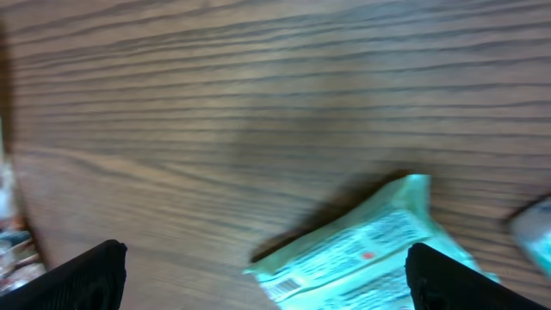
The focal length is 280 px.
- If the robot moves its gripper to the left, does the gripper head away from the teal packet at column 337, row 270?
1) No
2) Yes
- 2) Yes
- The gripper should line up with the barcode at column 286, row 287. Does that mean moving down or up in the image?
1) down
2) up
- 1) down
- Which vertical image direction should the gripper follow to keep its distance from the teal packet at column 337, row 270?
1) down
2) up
- 2) up
